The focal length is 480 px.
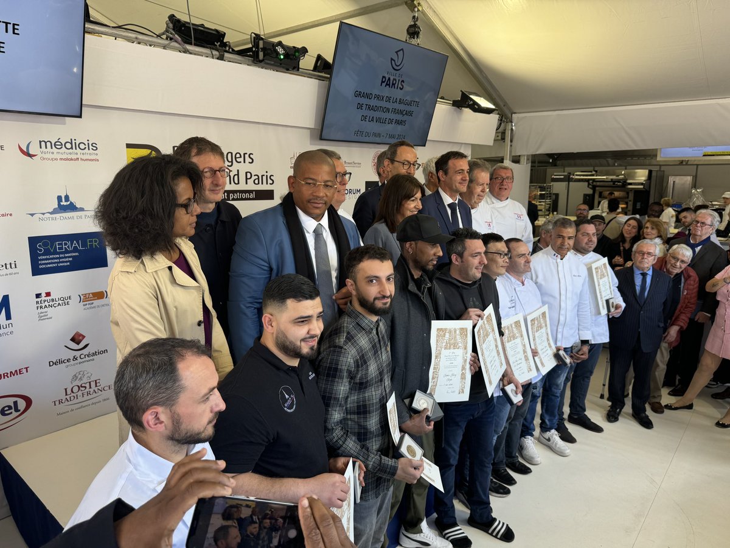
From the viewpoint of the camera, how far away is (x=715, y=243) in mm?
4902

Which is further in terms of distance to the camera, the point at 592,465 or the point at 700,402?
the point at 700,402

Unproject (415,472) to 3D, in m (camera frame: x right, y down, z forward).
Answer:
(0.21, 0.82, 1.99)

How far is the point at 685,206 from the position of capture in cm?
933

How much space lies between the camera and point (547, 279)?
368cm

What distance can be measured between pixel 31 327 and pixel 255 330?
5.74 feet

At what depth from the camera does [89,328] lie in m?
3.23

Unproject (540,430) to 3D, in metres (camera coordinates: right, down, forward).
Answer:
(1.48, 1.32, 4.08)

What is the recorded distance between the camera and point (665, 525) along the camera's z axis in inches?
119

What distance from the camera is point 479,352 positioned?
259 centimetres

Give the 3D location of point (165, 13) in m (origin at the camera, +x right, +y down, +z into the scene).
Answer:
(-2.18, -2.84, 5.27)

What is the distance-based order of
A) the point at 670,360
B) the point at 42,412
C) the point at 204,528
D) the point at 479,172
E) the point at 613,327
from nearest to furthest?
1. the point at 204,528
2. the point at 42,412
3. the point at 479,172
4. the point at 613,327
5. the point at 670,360

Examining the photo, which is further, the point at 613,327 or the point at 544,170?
the point at 544,170

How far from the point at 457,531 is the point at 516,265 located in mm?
1667

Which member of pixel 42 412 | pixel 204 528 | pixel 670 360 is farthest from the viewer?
pixel 670 360

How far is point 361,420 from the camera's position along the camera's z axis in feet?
6.45

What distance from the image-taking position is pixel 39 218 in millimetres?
2936

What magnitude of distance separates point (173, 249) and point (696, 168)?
11.4 m

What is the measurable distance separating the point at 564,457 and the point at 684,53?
169 inches

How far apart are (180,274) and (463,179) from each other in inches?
84.7

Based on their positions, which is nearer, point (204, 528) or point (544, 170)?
point (204, 528)

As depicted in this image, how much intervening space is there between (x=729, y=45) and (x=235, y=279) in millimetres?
5448

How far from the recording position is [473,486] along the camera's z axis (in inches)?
112
